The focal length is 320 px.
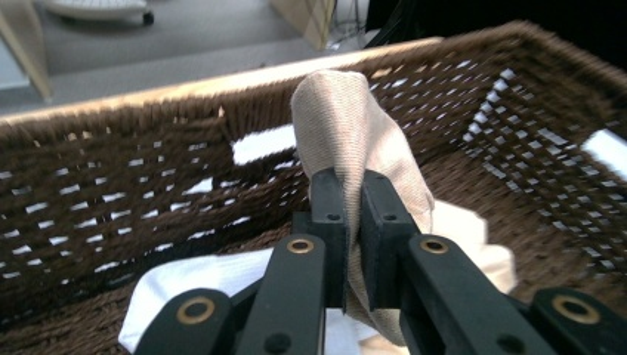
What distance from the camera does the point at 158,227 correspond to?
17.8 cm

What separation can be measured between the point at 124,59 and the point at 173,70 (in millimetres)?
219

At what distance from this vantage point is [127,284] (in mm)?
190

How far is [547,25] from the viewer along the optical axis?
101.8 cm

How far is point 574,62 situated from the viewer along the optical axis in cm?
21.1

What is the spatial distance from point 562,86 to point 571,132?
0.108 ft

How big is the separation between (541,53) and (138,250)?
297mm

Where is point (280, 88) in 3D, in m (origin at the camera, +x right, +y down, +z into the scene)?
(-0.017, -0.045, 0.161)

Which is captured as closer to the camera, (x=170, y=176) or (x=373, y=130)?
(x=373, y=130)

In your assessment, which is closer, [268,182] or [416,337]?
[416,337]

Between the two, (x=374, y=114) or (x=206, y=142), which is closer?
(x=374, y=114)

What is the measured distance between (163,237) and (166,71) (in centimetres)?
139.7

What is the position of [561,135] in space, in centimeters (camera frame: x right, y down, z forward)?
(17.9, -3.1, 23.0)

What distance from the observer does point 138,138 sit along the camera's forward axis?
138mm

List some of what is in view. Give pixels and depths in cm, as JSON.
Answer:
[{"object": "beige cloth", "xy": [348, 126], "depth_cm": 10.6}]

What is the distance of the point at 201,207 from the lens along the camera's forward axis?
184mm

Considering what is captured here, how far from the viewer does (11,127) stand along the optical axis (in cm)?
11.3

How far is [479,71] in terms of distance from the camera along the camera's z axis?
243 mm
